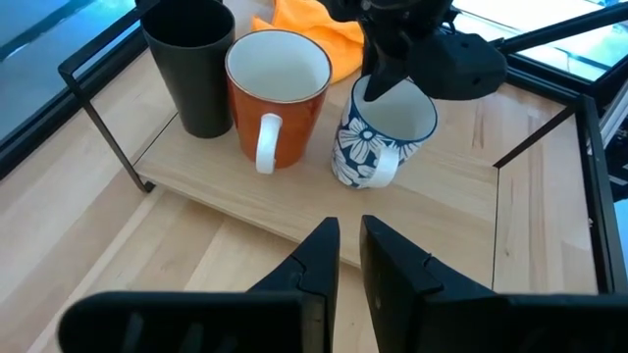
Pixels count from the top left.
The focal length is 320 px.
Taking the point where the gripper's fingers meet when closed as the origin, give the x, y, z location of the white handle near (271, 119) in cm along the camera axes, x right, y down, z forward.
=> (-4.8, -7.0, 15.7)
Where in 3D space is the blue-and-white flowered ceramic mug, relative to the camera? Use the camera axes x right, y down, z forward and give the answer in cm.
=> (6.8, -5.6, 30.7)
Along the camera axes (x right, y down, z forward), how far is the orange cup from the camera in each direction? Give signed values in cm.
=> (-3.8, -11.4, 31.1)
How far and in which direction is the black tumbler from the gripper's fingertips? Give it as x, y, z in cm using camera axes x right, y down, z forward.
=> (-13.2, -16.6, 19.2)
